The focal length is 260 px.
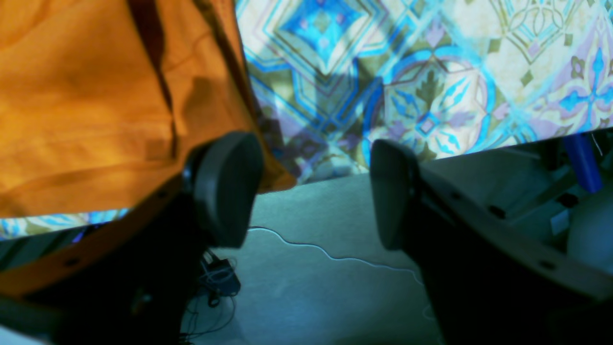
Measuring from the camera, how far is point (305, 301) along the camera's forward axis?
49.74 inches

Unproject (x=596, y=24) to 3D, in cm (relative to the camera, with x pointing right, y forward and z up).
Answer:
(17.5, 15.3, 8.9)

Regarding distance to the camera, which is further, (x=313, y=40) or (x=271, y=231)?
(x=271, y=231)

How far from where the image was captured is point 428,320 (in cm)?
149.9

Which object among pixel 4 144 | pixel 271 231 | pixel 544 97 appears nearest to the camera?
pixel 4 144

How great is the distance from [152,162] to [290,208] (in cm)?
89.0

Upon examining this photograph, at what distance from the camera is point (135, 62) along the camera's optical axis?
12.2 cm

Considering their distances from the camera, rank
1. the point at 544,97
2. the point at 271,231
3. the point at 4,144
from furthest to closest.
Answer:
1. the point at 271,231
2. the point at 544,97
3. the point at 4,144

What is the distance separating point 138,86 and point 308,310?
4.511ft

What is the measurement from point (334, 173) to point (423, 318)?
168.3 centimetres

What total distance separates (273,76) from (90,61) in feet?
0.270

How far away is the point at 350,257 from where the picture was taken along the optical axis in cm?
118.4

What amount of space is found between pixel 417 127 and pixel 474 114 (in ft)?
0.125

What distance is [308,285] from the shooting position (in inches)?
47.96

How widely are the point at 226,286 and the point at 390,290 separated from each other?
799 mm

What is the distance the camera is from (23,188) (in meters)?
0.140

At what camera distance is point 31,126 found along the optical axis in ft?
0.422

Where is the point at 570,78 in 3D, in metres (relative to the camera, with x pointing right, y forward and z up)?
(0.170, 0.166, 0.061)

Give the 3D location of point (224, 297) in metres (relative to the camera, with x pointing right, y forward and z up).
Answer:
(-0.362, 1.162, -0.551)

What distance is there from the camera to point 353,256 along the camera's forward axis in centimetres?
118.3

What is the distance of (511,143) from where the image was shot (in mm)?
182

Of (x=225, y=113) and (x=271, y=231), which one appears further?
(x=271, y=231)
